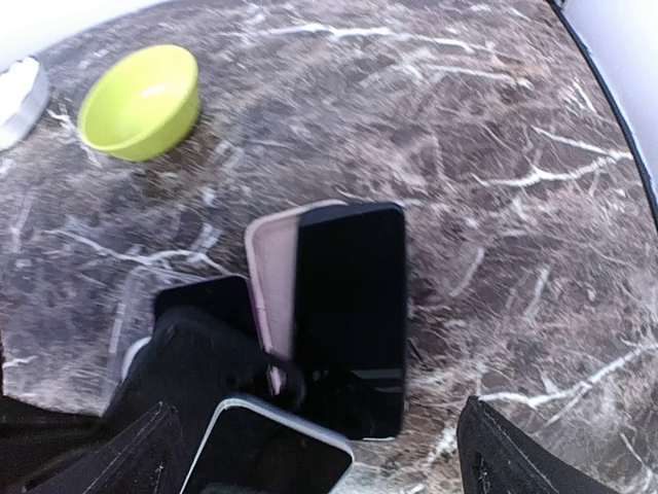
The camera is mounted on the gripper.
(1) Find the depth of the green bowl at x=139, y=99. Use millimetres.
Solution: Around 286 mm
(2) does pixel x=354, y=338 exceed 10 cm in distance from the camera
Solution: Yes
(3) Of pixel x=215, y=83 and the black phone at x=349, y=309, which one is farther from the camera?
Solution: Pixel x=215, y=83
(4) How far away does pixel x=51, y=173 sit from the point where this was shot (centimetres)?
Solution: Around 29.7 cm
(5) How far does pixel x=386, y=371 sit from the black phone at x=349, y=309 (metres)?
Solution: Around 0.043 m
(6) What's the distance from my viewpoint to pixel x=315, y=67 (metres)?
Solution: Around 0.296 m
